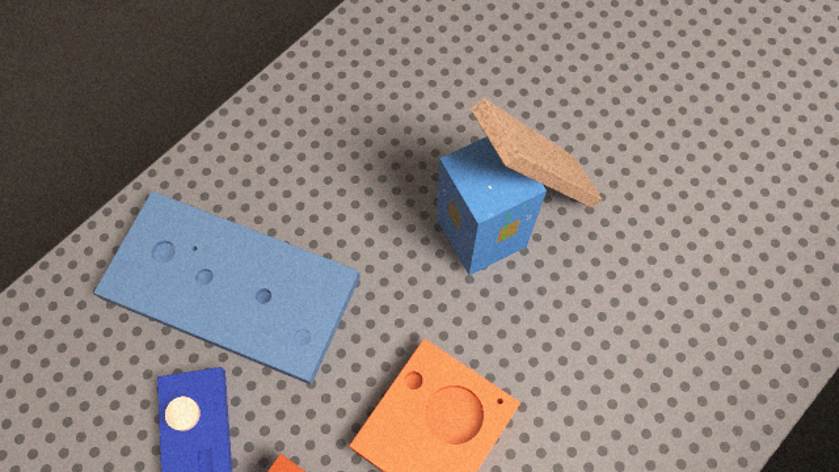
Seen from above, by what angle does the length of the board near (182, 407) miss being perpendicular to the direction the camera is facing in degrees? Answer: Around 81 degrees.
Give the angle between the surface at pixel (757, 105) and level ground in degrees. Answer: Around 0 degrees.
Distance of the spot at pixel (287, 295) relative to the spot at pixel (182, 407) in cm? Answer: Around 12.7 cm.
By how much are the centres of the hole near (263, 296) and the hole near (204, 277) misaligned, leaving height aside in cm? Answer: Around 5.6 cm.
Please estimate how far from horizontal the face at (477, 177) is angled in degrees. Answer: Around 0 degrees.
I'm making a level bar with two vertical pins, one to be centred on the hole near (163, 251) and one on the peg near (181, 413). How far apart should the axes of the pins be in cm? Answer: Around 14.7 cm.
